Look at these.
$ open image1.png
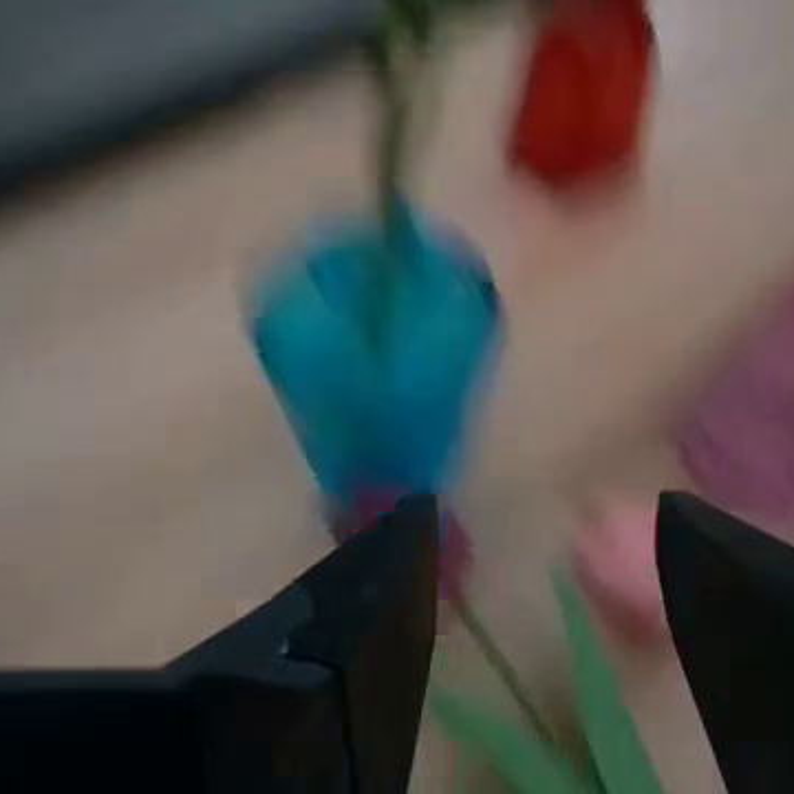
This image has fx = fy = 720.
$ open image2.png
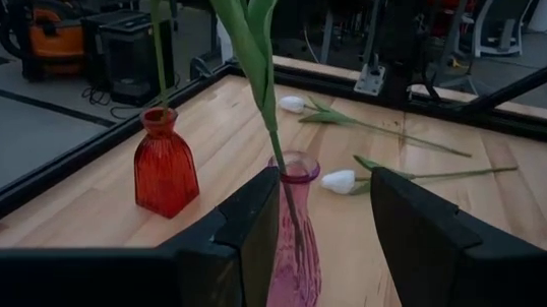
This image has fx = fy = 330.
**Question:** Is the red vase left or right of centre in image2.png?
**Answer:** left

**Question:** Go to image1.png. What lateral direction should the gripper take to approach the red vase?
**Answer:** right

